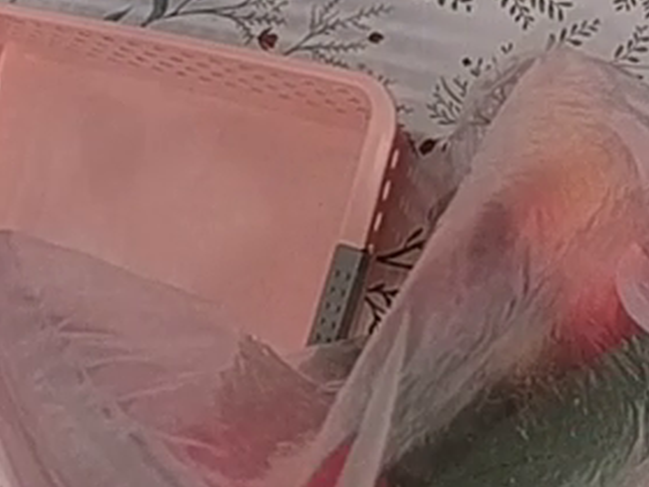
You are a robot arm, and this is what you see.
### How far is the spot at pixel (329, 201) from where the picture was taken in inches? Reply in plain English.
The spot at pixel (329, 201) has a depth from the camera of 15.0 inches.

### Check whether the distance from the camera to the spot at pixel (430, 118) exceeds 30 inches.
no

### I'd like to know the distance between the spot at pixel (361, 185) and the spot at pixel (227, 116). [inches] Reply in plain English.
In the real scene, the spot at pixel (361, 185) and the spot at pixel (227, 116) are separated by 5.2 inches, point to point.

